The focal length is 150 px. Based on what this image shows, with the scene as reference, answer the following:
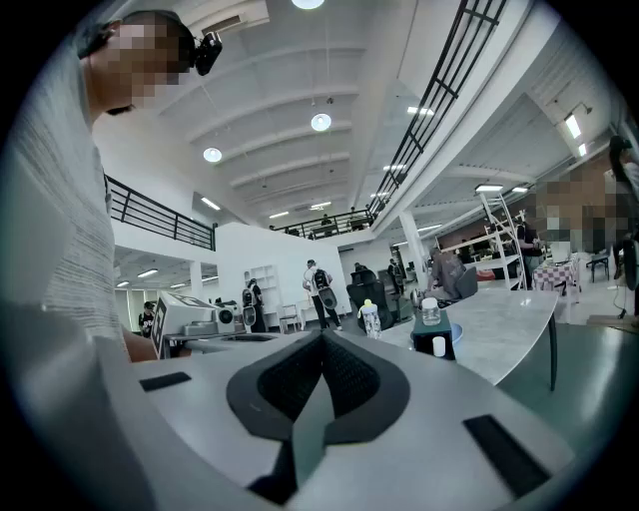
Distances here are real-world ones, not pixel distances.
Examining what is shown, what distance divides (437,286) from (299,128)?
616.3cm

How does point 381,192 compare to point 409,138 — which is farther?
point 381,192

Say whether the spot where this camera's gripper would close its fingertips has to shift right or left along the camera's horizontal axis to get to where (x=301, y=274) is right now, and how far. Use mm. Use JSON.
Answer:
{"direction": "left", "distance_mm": 611}

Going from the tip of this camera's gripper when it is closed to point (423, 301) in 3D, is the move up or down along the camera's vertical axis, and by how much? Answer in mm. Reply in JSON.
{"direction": "down", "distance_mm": 146}

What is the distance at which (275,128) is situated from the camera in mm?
4136

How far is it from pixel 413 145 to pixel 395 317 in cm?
363.5

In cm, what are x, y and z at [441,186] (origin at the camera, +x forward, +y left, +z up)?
(302.9, -302.4, 178.1)

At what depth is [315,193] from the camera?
305.06 inches

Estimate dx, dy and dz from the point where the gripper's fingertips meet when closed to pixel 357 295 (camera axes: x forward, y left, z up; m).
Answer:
(1.797, -0.469, -0.467)

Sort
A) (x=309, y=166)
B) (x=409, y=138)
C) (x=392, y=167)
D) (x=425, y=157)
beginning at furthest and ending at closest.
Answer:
(x=309, y=166)
(x=392, y=167)
(x=409, y=138)
(x=425, y=157)

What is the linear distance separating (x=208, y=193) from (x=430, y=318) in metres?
6.88

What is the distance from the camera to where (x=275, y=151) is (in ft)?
16.55

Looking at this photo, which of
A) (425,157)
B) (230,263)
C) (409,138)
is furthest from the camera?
(230,263)

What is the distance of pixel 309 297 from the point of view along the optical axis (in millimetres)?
4089

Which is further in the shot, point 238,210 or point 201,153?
point 238,210

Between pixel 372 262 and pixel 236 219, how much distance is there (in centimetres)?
680.0

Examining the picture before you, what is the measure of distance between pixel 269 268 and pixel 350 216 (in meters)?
4.28

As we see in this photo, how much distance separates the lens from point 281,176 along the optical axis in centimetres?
623.7

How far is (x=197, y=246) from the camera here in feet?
12.19

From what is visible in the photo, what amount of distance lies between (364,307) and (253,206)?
27.872ft

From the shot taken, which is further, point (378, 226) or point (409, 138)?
point (378, 226)

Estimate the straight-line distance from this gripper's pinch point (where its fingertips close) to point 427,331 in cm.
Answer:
62.0

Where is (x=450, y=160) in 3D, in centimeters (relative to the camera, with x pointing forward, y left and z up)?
(167.4, -199.2, 149.5)

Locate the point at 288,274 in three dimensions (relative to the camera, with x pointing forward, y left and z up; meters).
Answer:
(4.258, 0.994, -0.543)

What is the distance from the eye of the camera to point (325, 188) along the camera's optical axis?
7557 mm

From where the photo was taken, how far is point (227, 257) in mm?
4406

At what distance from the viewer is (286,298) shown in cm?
411.0
